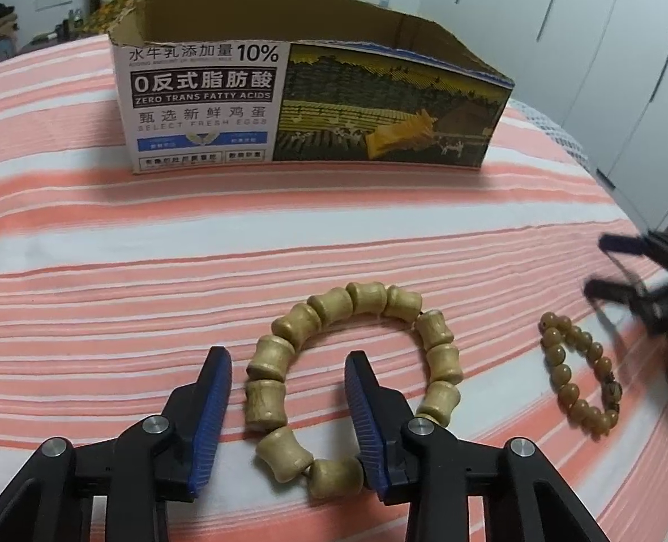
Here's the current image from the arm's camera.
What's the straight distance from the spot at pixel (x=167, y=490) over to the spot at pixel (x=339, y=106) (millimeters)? Around 202 millimeters.
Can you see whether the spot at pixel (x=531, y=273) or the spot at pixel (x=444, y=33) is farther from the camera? The spot at pixel (x=444, y=33).
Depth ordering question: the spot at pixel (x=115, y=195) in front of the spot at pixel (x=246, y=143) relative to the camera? Yes.
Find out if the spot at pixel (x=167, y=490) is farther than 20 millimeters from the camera Yes.
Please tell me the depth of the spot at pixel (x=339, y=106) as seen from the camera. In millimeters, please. Around 192 millimeters.
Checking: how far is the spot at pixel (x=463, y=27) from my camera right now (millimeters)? Around 1903 millimeters.
